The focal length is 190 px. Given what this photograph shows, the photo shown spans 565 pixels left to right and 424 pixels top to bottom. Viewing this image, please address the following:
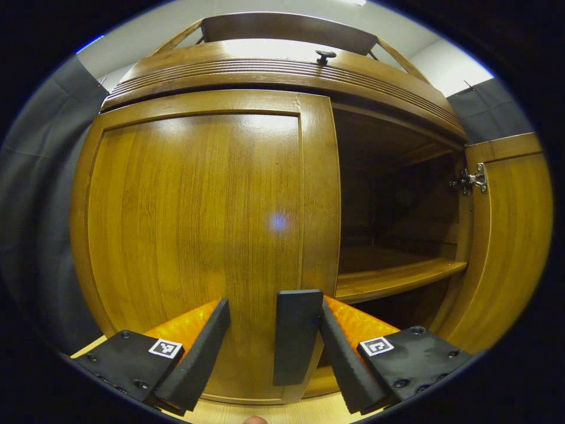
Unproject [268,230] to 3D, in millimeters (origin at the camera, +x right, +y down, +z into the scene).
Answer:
(-11, 17, 148)

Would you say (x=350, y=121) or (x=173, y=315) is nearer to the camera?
(x=173, y=315)

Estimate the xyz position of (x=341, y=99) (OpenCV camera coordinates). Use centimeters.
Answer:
(6.8, -14.3, 16.8)

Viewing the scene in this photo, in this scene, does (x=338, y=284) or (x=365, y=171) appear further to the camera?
(x=365, y=171)

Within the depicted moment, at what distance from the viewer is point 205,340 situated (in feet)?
0.254

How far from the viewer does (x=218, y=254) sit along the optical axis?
0.140 meters

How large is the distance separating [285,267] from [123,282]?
0.160 metres

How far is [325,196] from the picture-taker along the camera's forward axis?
157 mm

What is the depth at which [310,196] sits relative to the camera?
155 millimetres

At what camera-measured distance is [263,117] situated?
0.149m

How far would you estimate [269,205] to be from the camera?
0.488 feet

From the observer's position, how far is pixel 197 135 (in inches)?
5.47

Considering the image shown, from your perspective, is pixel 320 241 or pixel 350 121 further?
pixel 350 121

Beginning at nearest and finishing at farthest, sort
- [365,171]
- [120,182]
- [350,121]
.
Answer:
[120,182]
[350,121]
[365,171]

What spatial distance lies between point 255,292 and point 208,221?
7.7 cm

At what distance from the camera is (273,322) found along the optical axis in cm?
14.2

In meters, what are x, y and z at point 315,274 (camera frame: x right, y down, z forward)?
(0.029, 0.060, 0.151)

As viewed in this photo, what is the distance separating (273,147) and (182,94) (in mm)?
120

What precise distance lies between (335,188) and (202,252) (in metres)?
0.127

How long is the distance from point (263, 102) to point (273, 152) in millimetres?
61

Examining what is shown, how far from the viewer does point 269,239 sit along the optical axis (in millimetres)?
147

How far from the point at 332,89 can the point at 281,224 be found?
0.174m

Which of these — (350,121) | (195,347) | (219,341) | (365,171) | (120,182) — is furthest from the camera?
(365,171)
